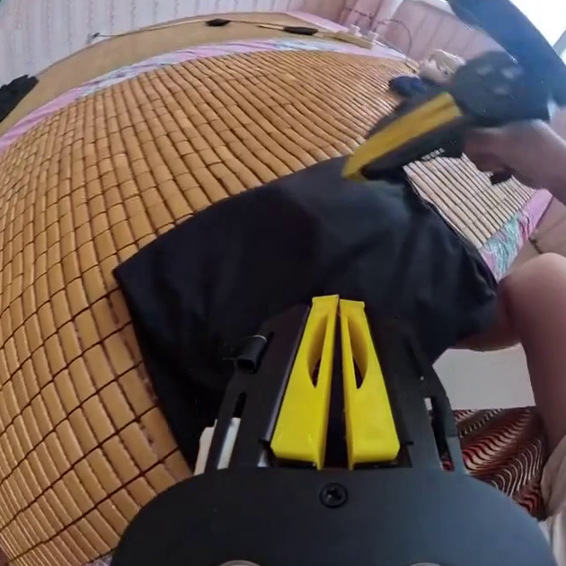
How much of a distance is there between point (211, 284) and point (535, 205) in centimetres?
85.2

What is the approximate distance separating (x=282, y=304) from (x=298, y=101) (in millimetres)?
495

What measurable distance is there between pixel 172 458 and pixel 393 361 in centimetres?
22.3

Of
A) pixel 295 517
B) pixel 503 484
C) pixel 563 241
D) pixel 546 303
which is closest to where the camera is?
pixel 295 517

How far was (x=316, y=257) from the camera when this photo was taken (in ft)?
0.84

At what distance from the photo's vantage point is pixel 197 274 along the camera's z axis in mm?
246

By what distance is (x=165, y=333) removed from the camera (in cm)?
23.0

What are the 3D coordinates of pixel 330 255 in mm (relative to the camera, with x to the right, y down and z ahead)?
(48, -28, 257)

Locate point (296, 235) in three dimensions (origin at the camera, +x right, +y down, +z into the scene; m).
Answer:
(0.014, -0.049, 0.262)

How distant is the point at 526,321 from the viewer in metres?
0.31

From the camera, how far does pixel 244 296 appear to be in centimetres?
24.0

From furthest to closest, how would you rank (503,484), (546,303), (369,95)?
(369,95) → (546,303) → (503,484)

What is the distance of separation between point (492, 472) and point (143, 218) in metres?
0.59

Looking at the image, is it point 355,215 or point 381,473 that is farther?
point 355,215

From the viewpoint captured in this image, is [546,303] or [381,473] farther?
[546,303]

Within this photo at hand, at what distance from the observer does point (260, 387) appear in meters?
0.08

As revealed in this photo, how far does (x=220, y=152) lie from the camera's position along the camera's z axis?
38.4 centimetres

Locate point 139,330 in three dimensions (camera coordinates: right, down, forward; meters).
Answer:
(-0.148, 0.045, 0.239)

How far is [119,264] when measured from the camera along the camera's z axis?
0.27m

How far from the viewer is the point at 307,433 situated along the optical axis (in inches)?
2.46

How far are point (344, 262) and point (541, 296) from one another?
1.299 ft

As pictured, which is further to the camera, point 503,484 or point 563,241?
point 563,241

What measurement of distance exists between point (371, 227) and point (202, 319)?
0.21 m
